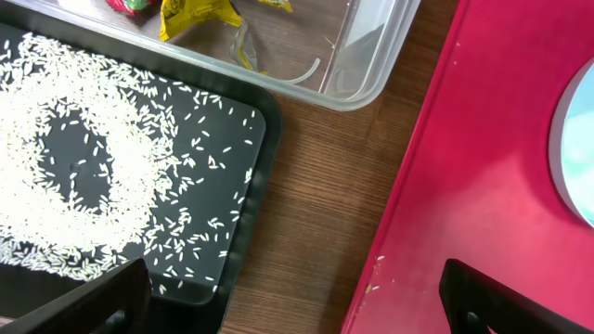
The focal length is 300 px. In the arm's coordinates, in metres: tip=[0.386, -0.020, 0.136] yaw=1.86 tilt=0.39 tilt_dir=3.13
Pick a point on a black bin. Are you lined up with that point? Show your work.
Black bin: pixel (264, 159)
Where the gripper would land: (275, 194)
Offset right in the picture: about -0.007 m
Offset up in the picture: about 0.028 m
Picture right, in the arm's axes = (cos(yaw), sin(yaw)) = (cos(1.86), sin(1.86)) = (-0.285, 0.958)
Picture up, in the arm's axes = (-sin(yaw), cos(yaw)) = (-0.958, -0.285)
Move = offset right * picture right + offset up * picture up = -0.007 * (-0.285, 0.958) + 0.028 * (-0.958, -0.285) = (-0.025, -0.015) m
Goal = tip + move = (0.386, -0.020) + (-0.025, -0.015) = (0.361, -0.035) m
Distance to move = sqrt((-0.025)^2 + (-0.015)^2) = 0.029 m
Lined up (within 0.02 m)? 0.029 >= 0.02, so no
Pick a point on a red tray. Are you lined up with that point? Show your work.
Red tray: pixel (483, 167)
Where the gripper would land: (275, 194)
Offset right in the picture: about 0.178 m
Offset up in the picture: about 0.021 m
Picture right, in the arm's axes = (cos(yaw), sin(yaw)) = (cos(1.86), sin(1.86)) = (-0.285, 0.958)
Picture up, in the arm's axes = (-sin(yaw), cos(yaw)) = (-0.958, -0.285)
Move = offset right * picture right + offset up * picture up = 0.178 * (-0.285, 0.958) + 0.021 * (-0.958, -0.285) = (-0.071, 0.165) m
Goal = tip + move = (0.386, -0.020) + (-0.071, 0.165) = (0.315, 0.145) m
Distance to move = sqrt((-0.071)^2 + 0.165^2) = 0.180 m
Lined up (within 0.02 m)? 0.180 >= 0.02, so no
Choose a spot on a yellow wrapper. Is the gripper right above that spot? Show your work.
Yellow wrapper: pixel (194, 14)
Where the gripper would land: (275, 194)
Offset right in the picture: about -0.051 m
Offset up in the picture: about 0.120 m
Picture right, in the arm's axes = (cos(yaw), sin(yaw)) = (cos(1.86), sin(1.86)) = (-0.285, 0.958)
Picture up, in the arm's axes = (-sin(yaw), cos(yaw)) = (-0.958, -0.285)
Move = offset right * picture right + offset up * picture up = -0.051 * (-0.285, 0.958) + 0.120 * (-0.958, -0.285) = (-0.100, -0.083) m
Goal = tip + move = (0.386, -0.020) + (-0.100, -0.083) = (0.286, -0.103) m
Distance to move = sqrt((-0.100)^2 + (-0.083)^2) = 0.130 m
Lined up (within 0.02 m)? 0.130 >= 0.02, so no
